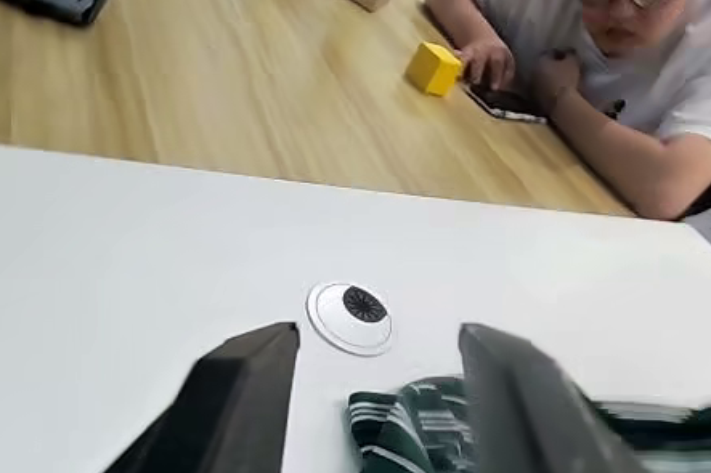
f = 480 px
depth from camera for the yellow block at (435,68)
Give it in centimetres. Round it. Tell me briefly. Maybe 65 cm.
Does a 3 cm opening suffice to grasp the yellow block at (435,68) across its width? no
